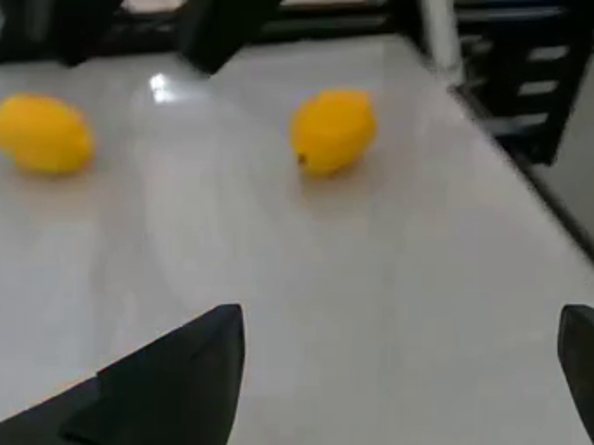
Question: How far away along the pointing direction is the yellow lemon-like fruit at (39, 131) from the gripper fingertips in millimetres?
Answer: Still 269 mm.

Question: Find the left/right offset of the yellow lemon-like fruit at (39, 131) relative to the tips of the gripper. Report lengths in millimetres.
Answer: Roughly 216 mm left.

